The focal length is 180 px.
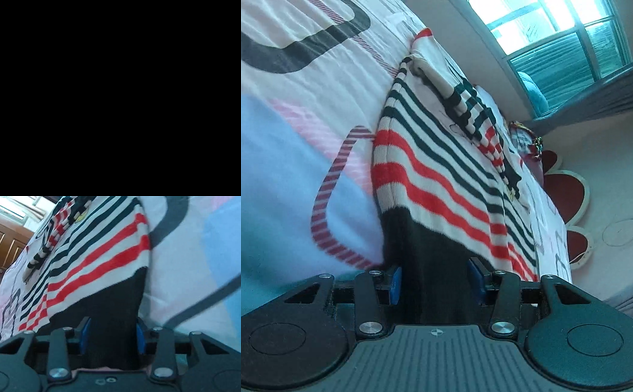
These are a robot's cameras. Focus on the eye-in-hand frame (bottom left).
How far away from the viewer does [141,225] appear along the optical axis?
17.0 centimetres

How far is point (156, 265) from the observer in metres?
0.15

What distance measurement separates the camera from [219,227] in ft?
0.36

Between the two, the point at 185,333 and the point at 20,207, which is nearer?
the point at 185,333

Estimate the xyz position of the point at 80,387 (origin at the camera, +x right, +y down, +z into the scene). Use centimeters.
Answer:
(-1.3, 3.2, 5.3)

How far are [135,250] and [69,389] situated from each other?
0.14 metres

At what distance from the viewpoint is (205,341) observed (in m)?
0.08

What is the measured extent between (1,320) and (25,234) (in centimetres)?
193.8

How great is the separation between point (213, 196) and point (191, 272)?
0.07 m

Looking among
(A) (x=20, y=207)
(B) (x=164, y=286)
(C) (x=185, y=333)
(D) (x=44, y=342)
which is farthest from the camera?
(A) (x=20, y=207)

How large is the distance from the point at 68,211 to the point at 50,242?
86mm

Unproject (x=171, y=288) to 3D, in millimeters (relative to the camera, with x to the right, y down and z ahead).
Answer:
(38, -4, 129)

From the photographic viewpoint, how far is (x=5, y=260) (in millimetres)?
1788

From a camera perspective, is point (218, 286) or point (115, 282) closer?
point (218, 286)

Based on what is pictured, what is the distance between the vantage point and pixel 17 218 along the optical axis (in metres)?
3.22

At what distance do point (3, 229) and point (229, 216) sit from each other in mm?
2565

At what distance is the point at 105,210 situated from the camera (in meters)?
0.24

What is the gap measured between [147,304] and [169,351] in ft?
0.23

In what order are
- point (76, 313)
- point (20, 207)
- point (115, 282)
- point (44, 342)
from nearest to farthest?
1. point (44, 342)
2. point (115, 282)
3. point (76, 313)
4. point (20, 207)

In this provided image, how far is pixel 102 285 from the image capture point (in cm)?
18.5

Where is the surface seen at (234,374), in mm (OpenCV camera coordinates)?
(43, 32, 52)

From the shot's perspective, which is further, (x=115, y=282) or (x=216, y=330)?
(x=115, y=282)

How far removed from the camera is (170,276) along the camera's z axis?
5.24 inches
